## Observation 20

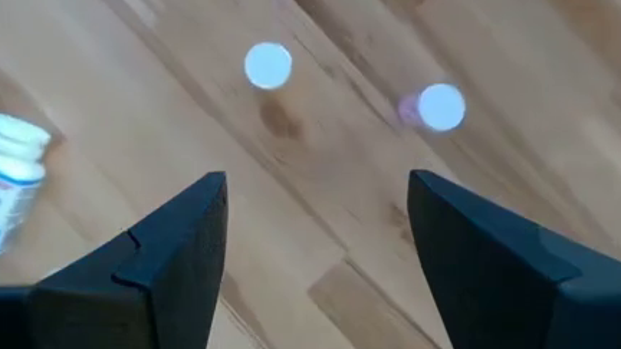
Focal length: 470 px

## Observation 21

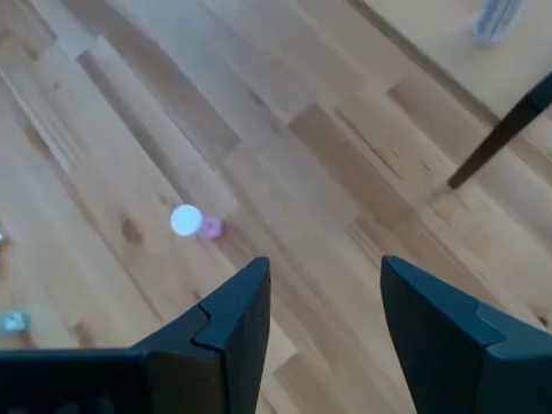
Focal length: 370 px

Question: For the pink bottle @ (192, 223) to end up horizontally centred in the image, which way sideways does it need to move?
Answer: right

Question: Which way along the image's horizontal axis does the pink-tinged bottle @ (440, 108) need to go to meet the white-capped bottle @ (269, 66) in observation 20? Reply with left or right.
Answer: left

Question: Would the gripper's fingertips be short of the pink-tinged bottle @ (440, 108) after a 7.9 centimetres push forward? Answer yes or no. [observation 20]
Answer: yes

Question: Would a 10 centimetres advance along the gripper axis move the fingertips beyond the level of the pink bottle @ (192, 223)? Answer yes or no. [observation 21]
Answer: no

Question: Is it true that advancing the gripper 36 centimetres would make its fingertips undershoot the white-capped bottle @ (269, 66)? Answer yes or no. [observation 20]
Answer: no

